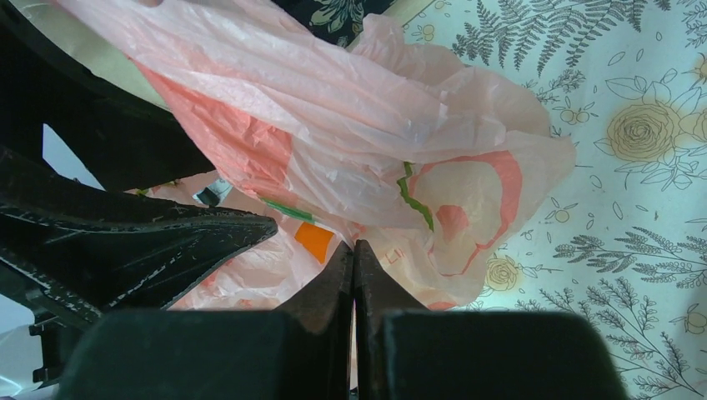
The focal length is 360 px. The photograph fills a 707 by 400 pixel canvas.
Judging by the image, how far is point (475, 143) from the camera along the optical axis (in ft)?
0.476

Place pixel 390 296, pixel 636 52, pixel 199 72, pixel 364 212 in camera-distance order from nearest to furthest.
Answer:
pixel 390 296
pixel 199 72
pixel 364 212
pixel 636 52

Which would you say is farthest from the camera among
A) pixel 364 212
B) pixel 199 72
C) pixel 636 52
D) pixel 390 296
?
pixel 636 52

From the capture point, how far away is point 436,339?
0.032 meters

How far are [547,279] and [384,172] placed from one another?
0.678ft

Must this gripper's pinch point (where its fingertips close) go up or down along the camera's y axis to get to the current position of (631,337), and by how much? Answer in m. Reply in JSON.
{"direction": "down", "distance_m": 0.073}

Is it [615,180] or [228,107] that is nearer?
[228,107]

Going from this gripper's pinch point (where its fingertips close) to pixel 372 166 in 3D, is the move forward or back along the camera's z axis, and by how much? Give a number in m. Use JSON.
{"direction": "back", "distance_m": 0.020}

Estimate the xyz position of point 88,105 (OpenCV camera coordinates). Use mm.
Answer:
(-116, -43, 155)

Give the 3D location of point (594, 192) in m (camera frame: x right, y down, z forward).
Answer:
(0.174, -0.009, 0.261)

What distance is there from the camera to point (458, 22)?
0.325 m

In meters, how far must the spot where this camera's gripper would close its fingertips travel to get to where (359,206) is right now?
0.024

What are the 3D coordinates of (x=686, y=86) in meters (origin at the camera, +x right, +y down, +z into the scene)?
(0.221, -0.079, 0.239)

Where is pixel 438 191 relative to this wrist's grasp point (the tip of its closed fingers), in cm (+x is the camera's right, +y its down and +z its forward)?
(3.9, -2.4, 1.9)

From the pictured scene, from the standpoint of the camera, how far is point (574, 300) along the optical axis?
26.2 centimetres

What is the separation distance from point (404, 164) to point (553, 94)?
0.686 feet

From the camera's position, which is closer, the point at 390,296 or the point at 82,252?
the point at 390,296

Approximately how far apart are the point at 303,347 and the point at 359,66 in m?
0.105

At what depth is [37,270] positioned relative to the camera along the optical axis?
109 millimetres

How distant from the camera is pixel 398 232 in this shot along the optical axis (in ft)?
0.513

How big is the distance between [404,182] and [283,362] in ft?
0.394

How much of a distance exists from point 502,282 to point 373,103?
223mm

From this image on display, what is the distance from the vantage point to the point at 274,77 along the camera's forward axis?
11.4cm

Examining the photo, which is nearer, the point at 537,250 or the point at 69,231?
the point at 69,231

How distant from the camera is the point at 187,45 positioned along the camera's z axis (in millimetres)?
109

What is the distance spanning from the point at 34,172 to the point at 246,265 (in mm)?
111

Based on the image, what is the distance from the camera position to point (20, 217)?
0.095 m
